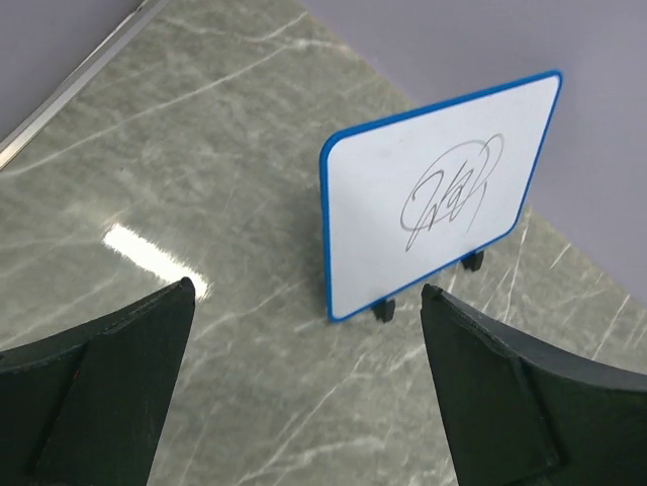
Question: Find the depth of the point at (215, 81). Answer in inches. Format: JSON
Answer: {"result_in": 17.2}

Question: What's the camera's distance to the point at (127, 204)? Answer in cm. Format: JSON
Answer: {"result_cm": 38.4}

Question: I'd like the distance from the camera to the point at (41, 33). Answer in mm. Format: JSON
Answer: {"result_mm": 335}

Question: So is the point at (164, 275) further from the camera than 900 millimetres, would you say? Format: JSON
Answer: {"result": false}

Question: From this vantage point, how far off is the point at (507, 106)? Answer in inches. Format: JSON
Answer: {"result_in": 15.1}

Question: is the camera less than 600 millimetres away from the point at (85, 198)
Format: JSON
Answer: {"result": true}

